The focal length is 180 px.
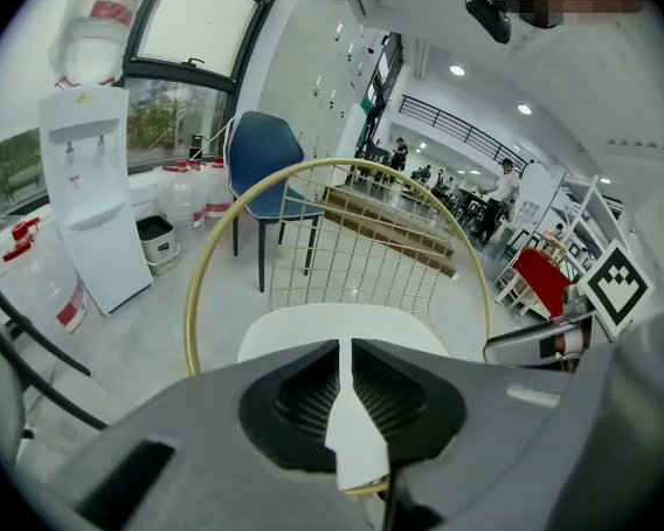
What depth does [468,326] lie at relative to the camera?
1175 millimetres

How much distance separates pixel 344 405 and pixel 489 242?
4267 millimetres

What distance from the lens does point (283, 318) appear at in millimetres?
286

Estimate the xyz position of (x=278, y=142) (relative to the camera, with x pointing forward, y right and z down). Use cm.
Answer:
(83.0, -30.1, -67.8)

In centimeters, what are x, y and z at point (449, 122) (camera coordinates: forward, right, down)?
(367.1, 347.7, -424.3)

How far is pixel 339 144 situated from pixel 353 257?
129.4 centimetres

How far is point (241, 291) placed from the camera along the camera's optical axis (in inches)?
33.47

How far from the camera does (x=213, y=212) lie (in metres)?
0.982

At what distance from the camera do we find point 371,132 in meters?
2.441

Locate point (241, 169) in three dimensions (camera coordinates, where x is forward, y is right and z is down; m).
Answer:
(0.774, -0.466, -0.485)

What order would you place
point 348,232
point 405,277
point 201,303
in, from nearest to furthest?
point 201,303
point 405,277
point 348,232

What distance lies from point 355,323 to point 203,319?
0.697 m

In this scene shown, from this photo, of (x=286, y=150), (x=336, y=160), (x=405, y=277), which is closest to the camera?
(x=336, y=160)

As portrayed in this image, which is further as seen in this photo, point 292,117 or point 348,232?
point 348,232

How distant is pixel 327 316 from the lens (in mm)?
327

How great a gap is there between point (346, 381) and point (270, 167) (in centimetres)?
102.3

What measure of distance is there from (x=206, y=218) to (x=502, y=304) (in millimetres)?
3155

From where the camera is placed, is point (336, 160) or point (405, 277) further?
point (405, 277)

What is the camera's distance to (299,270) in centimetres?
111.5

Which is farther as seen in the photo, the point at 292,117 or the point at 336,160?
the point at 292,117

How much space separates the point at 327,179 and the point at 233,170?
135.4cm

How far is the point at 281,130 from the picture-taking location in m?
0.821

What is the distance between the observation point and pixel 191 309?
0.470ft
